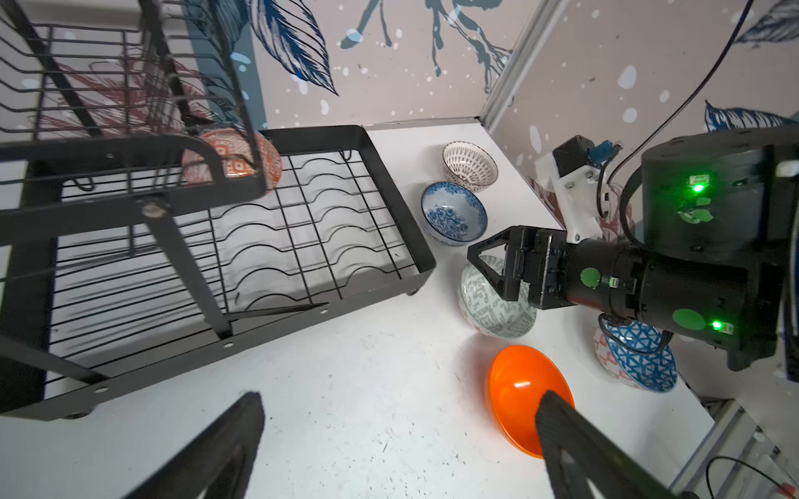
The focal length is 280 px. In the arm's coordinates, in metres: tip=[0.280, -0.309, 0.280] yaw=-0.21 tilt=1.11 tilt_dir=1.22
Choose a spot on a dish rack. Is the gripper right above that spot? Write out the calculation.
Dish rack: at (98, 205)
Where the gripper would land: (329, 445)
Gap right in the image ≈ -0.126 m
Gap up in the image ≈ 0.070 m
Image right, in the arm's axes = (cos(yaw), sin(yaw)) = (cos(-0.21), sin(-0.21)) = (0.978, -0.208)
Image up, in the arm's axes = (-sin(yaw), cos(yaw)) = (0.208, 0.978)
Move = gap right * image right + gap up * image up = -0.126 * (0.978, -0.208) + 0.070 * (0.208, 0.978) = (-0.109, 0.095) m
Goal = tip + move = (0.280, -0.309) + (-0.109, 0.095) = (0.171, -0.214) m
Length of the move = sqrt((-0.109)^2 + 0.095^2) = 0.145 m
Lined up (within 0.02 m)? 0.145 >= 0.02, so no
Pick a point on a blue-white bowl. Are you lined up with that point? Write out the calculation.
Blue-white bowl: at (456, 219)
Where the gripper would land: (329, 445)
Gap right in the image ≈ 0.184 m
Gap up in the image ≈ 0.319 m
Image right, in the arm's axes = (cos(yaw), sin(yaw)) = (cos(-0.21), sin(-0.21)) = (0.978, -0.208)
Image up, in the arm's axes = (-sin(yaw), cos(yaw)) = (0.208, 0.978)
Move = gap right * image right + gap up * image up = 0.184 * (0.978, -0.208) + 0.319 * (0.208, 0.978) = (0.246, 0.274) m
Goal = tip + move = (0.280, -0.309) + (0.246, 0.274) = (0.526, -0.035) m
Length of the move = sqrt(0.246^2 + 0.274^2) = 0.368 m
Lined up (within 0.02 m)? 0.368 >= 0.02, so no
